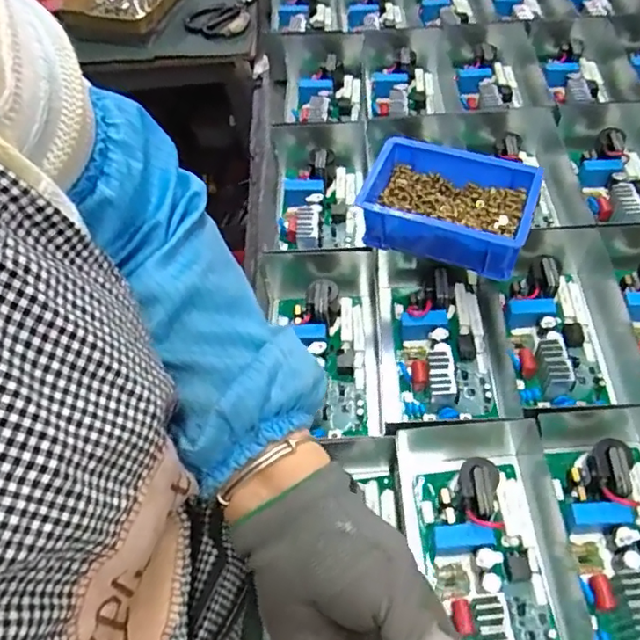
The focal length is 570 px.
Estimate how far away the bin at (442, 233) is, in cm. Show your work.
Edges: (363, 184), (531, 228)
True size ≈ 15.8 cm
Size in the image = √((531 − 363)² + (228 − 184)²) = 174 px
Depth = focal length × true size ÷ size in the image = 570 × 15.8 ÷ 174 = 51.8 cm
